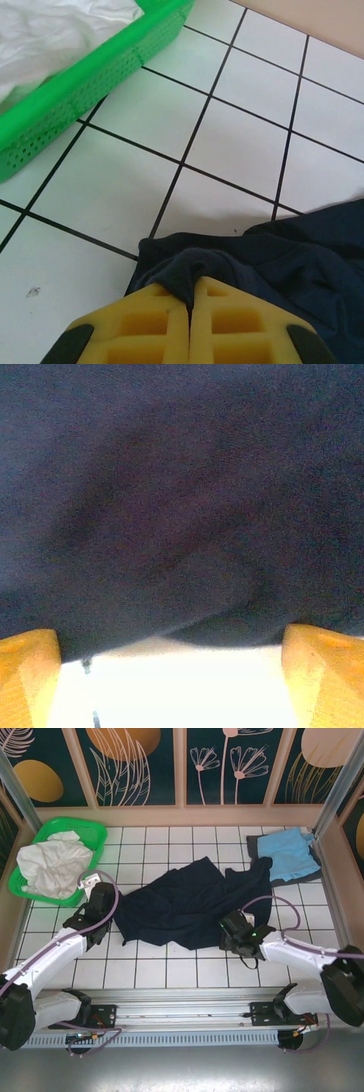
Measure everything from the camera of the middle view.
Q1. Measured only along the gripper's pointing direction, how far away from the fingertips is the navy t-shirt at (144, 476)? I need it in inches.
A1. 1.0

